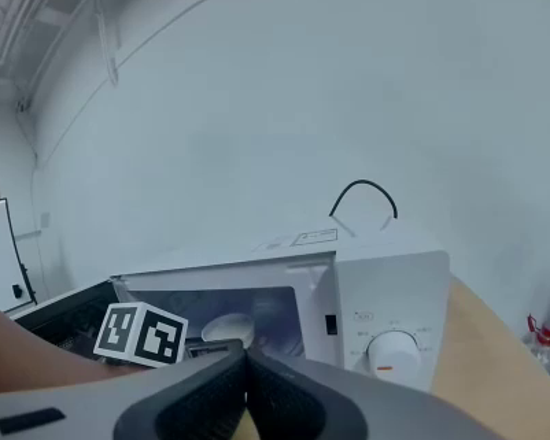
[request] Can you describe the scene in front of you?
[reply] A white microwave with its door open sits on a light wooden surface in front of a plain pale wall. A cube with black-and-white square markers is near the open door on the left, next to what looks like part of a person's arm. The dark tips of the gripper are at the bottom of the view.
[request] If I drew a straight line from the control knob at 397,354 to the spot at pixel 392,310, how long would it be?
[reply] Approximately 3.3 centimeters
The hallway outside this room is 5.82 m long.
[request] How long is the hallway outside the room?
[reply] The hallway is 5.82 m long.
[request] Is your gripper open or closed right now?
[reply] It looks closed.
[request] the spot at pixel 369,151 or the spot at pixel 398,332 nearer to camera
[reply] The spot at pixel 398,332
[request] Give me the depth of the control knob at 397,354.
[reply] Approximately 12.0 centimeters
